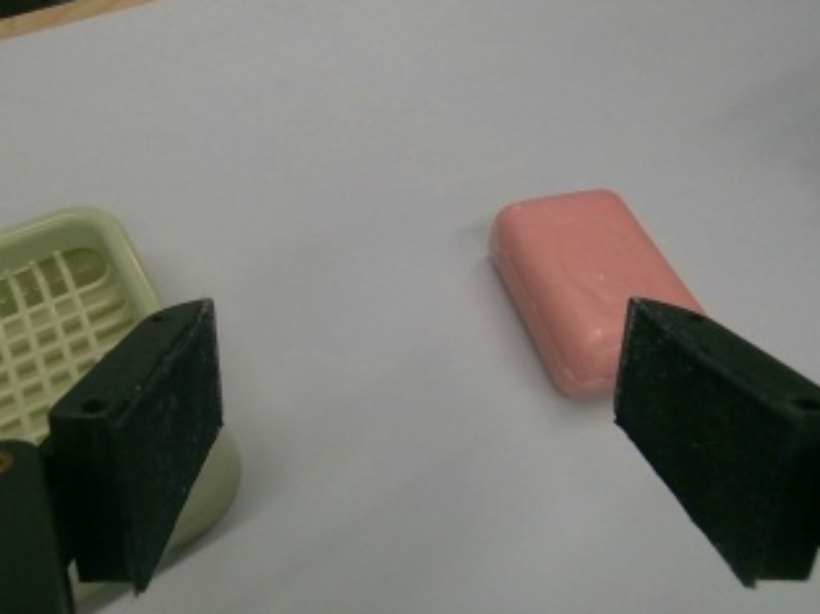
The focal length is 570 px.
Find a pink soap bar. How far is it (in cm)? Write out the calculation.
Position in the image: (578, 257)
Edge pixels: (524, 323), (646, 234)
Size in pixels = sqrt((646 - 524)**2 + (323 - 234)**2) = 151 px
Real size ~ 5.7 cm
Depth = focal length * real size / size in pixels = 570 * 5.7 / 151 = 21.5 cm
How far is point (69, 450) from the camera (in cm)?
6.5
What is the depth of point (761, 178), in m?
0.27
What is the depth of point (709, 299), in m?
0.23
